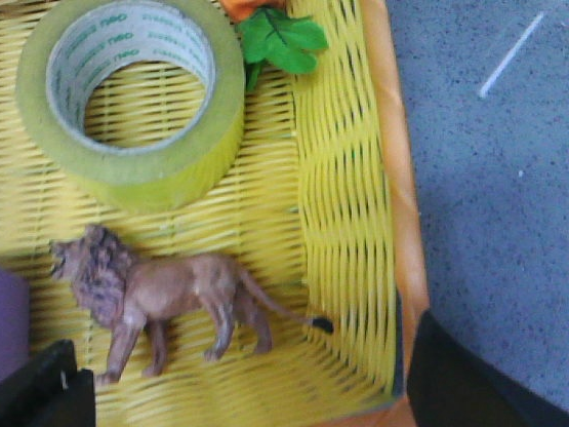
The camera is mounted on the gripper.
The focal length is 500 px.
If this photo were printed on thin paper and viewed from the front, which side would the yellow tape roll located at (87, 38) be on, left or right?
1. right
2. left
2
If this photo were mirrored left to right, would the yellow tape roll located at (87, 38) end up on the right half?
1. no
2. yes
2
